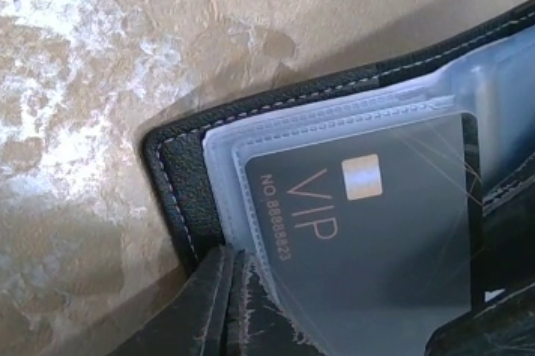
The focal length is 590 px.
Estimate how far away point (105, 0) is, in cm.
12.3
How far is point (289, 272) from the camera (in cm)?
14.8
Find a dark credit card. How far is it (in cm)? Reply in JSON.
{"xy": [370, 215], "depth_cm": 14.4}
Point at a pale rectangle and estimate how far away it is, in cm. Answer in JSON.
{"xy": [361, 170], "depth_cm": 14.0}
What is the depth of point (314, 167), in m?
0.14
